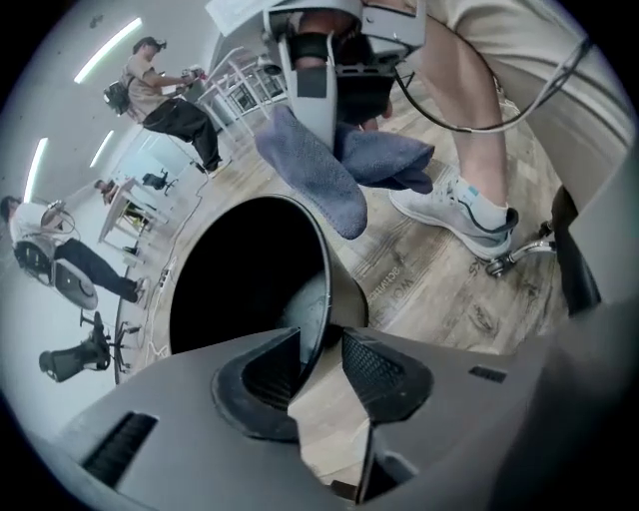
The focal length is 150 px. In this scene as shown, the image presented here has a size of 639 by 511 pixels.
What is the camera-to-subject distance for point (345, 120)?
0.11 metres

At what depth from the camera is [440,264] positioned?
0.28 meters

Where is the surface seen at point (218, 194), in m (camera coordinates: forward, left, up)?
(0.896, 0.723, 0.432)

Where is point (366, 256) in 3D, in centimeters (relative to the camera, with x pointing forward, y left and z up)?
(34.9, -10.9, -0.4)

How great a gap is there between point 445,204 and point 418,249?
0.11 m

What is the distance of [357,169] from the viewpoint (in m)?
0.10

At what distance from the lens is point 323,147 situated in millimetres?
95

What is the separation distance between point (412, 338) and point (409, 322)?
0.03 m

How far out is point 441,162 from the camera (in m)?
0.37

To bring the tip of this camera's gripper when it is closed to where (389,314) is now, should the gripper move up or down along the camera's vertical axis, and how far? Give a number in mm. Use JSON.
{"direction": "down", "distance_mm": 68}

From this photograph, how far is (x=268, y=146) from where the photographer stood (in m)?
0.11

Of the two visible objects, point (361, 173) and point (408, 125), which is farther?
point (408, 125)

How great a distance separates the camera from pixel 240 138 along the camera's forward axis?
61.94 inches

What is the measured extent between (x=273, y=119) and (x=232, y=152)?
1.88 metres

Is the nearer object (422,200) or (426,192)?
(426,192)

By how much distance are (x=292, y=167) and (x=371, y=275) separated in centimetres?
28.4

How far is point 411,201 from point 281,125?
0.34 meters

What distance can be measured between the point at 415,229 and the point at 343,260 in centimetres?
19.4

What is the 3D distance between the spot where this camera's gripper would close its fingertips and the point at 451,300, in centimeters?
28.9

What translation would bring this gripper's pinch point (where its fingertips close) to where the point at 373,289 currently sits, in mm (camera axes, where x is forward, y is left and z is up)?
(203, -107, -22)

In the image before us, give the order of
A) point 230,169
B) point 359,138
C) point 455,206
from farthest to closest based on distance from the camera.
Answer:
point 230,169 → point 455,206 → point 359,138

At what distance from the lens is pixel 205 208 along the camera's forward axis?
89.4 cm

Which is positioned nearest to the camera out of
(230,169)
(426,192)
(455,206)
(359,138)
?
(359,138)

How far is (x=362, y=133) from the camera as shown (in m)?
0.09

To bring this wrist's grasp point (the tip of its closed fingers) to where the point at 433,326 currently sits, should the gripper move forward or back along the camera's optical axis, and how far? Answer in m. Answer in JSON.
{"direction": "forward", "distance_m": 0.128}

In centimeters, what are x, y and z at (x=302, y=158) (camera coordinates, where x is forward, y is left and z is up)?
(9.9, 1.4, 7.1)

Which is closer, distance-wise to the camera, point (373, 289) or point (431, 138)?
point (373, 289)
